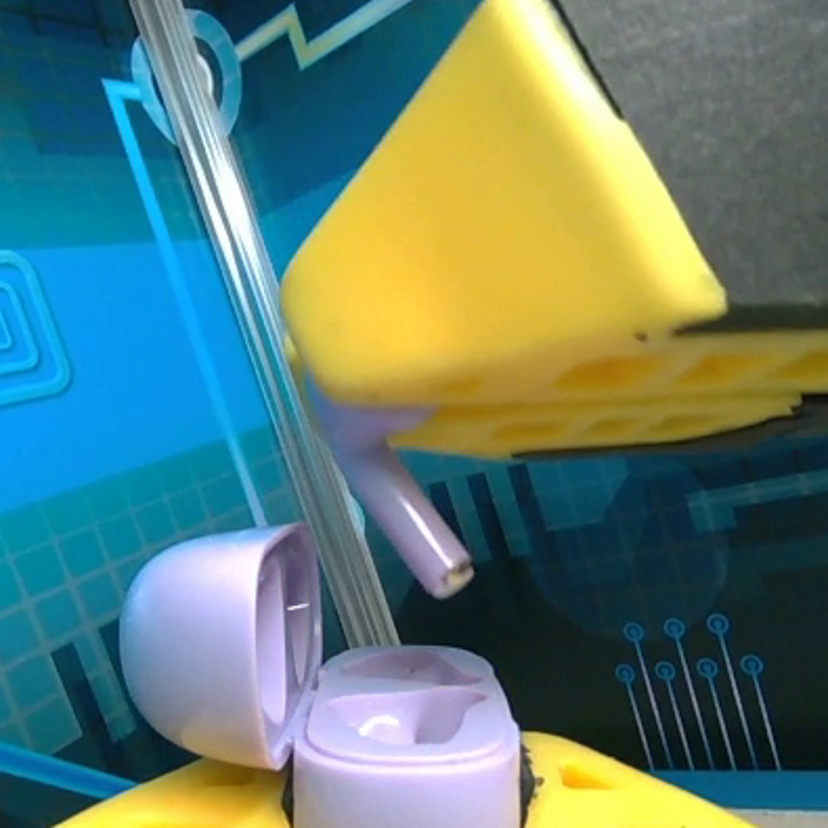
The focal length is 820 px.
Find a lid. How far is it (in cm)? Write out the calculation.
Position in the image: (219, 623)
Endpoints: (221, 535), (221, 759)
Span in the image = 759 - 535 = 224 px
True span ≈ 2.1 cm
Distance = focal length · true span / span in the image = 820 · 2.1 / 224 = 7.7 cm
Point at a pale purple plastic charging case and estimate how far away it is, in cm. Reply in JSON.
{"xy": [246, 686], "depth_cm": 6.9}
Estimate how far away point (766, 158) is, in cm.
6.7
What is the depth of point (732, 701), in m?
0.691
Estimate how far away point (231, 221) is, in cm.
78.8
